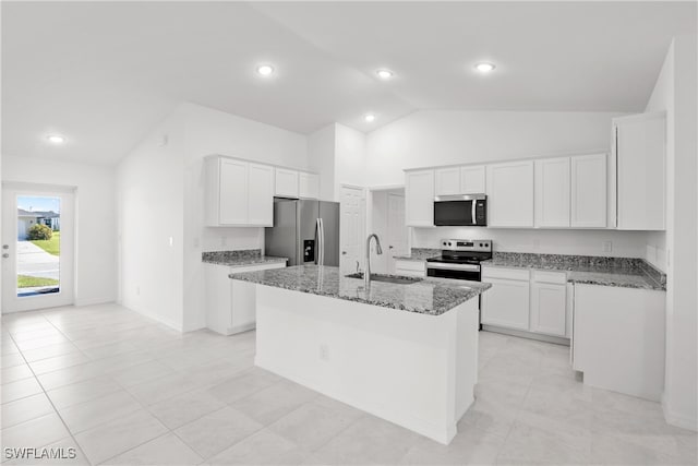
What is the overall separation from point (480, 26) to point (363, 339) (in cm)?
244

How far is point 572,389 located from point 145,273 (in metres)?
5.55

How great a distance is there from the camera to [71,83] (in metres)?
3.92

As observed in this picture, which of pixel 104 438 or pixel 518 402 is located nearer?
pixel 104 438

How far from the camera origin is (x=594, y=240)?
451cm

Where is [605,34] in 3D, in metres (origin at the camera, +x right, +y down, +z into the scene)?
(1.75, -1.35, 2.50)

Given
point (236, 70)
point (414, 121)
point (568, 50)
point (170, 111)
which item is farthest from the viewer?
point (414, 121)

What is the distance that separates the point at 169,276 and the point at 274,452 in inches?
137

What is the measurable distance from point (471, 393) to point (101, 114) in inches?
206

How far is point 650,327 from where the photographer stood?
9.37ft

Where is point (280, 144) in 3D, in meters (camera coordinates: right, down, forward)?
(-1.11, -1.44, 6.00)

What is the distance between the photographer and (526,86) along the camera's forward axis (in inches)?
151

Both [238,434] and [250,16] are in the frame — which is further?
[250,16]

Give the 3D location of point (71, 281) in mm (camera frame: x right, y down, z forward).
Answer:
(-4665, 806, 6176)

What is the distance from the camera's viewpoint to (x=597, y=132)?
14.7 feet

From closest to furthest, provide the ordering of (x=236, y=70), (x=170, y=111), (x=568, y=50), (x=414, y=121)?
(x=568, y=50)
(x=236, y=70)
(x=170, y=111)
(x=414, y=121)

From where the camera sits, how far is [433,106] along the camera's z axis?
5301mm

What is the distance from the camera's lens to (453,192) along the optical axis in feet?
17.1

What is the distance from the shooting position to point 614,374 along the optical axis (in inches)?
119

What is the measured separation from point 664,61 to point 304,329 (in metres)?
3.51

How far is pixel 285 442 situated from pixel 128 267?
5.01 metres

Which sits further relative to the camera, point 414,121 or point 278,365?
point 414,121

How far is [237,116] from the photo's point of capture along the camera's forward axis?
5.31 m
